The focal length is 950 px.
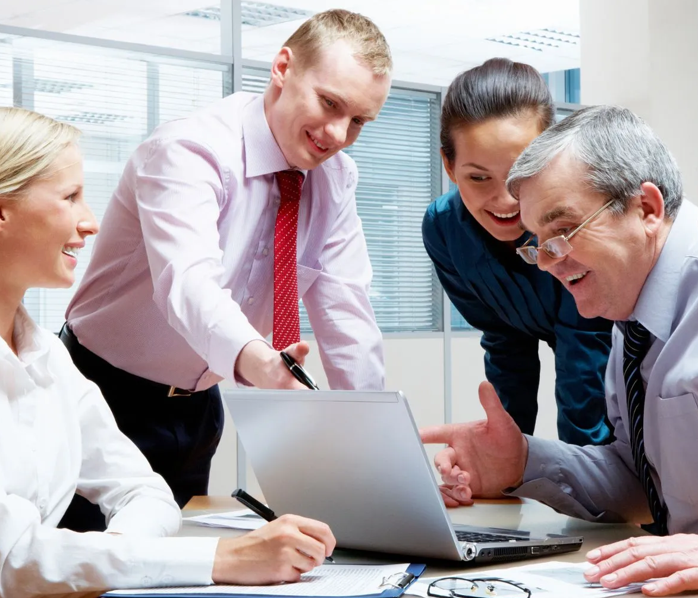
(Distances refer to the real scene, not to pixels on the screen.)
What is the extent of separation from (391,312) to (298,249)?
7.02ft

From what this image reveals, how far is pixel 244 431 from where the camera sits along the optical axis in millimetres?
1359

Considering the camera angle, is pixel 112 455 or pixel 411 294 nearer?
pixel 112 455

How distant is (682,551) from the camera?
3.64 ft

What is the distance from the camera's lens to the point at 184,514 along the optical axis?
1725 millimetres

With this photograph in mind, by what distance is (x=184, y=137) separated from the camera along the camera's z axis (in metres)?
1.90

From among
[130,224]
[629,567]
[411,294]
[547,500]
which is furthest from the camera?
[411,294]

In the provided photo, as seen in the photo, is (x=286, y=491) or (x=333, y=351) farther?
(x=333, y=351)

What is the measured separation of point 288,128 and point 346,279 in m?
0.37

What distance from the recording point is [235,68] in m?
3.77

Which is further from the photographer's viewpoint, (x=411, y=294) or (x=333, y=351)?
(x=411, y=294)

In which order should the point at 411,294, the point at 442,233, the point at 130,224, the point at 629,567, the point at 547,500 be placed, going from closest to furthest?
the point at 629,567 < the point at 547,500 < the point at 130,224 < the point at 442,233 < the point at 411,294

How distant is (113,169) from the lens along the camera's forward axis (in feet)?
11.8

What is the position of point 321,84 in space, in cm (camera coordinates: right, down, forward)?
(-5, -43, 188)

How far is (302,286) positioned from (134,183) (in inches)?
16.7

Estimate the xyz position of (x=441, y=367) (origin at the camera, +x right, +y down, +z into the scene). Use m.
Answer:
(0.41, 0.30, 4.20)

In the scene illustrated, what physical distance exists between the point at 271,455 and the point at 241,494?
0.07 m

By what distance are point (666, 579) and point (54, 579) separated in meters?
0.72

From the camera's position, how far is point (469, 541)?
1.30m

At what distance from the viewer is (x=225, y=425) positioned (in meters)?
3.66

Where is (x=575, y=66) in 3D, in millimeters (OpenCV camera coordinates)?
(2185, -2242, 9139)

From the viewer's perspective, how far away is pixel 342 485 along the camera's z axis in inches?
50.5

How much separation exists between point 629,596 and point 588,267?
0.58 metres
